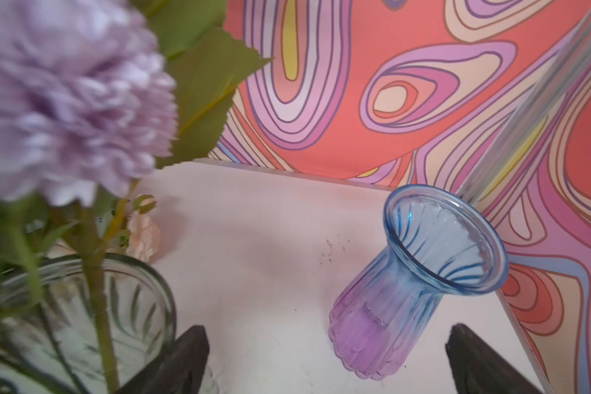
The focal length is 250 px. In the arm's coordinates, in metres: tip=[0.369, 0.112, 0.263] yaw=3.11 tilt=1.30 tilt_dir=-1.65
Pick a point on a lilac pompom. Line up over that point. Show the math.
Lilac pompom: pixel (61, 96)
Going straight down, the gripper lands: below the picture
Gap right in the picture ~ -0.069 m
Gap up in the picture ~ 0.017 m
Picture right, in the arm's axes = (cos(yaw), sin(yaw)) = (cos(3.11), sin(3.11)) = (-1.000, 0.032)
Picture up, in the arm's axes = (-sin(yaw), cos(yaw)) = (-0.032, -1.000)
Move = gap right * picture right + gap up * picture up = -0.069 * (-1.000, 0.032) + 0.017 * (-0.032, -1.000) = (0.068, -0.019) m
Goal = tip + move = (0.369, 0.112) + (0.068, -0.019) = (0.437, 0.093) m
Distance to move = sqrt(0.068**2 + (-0.019)**2) = 0.071 m
Lined up before the move (within 0.02 m)? 0.071 >= 0.02, so no
